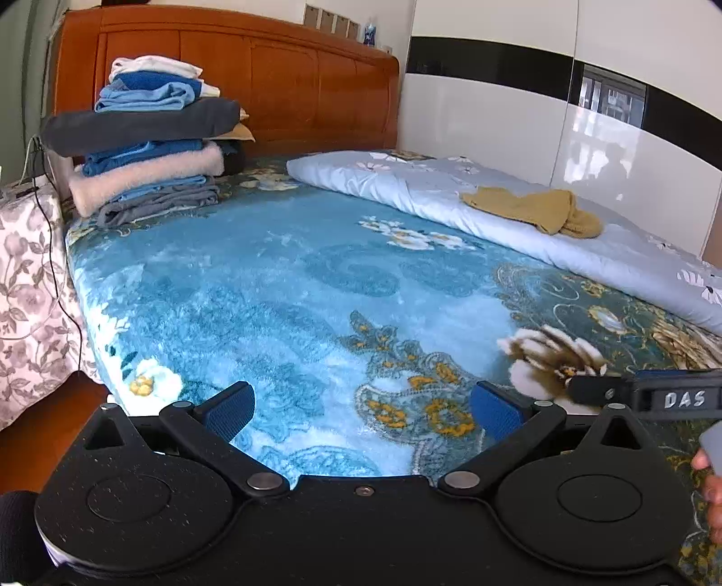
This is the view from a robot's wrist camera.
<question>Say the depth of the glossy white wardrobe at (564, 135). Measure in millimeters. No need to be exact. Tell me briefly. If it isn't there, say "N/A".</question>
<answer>The glossy white wardrobe at (564, 135) sits about 1471 mm away.</answer>
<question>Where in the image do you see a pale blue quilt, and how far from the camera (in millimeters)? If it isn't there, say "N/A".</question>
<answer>(406, 189), 730 mm</answer>
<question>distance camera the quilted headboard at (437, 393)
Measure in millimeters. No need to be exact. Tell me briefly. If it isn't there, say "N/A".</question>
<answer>N/A</answer>
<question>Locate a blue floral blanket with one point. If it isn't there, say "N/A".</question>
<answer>(270, 289)</answer>
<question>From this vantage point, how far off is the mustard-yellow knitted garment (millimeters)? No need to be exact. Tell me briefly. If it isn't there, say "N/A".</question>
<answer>Approximately 650 mm.</answer>
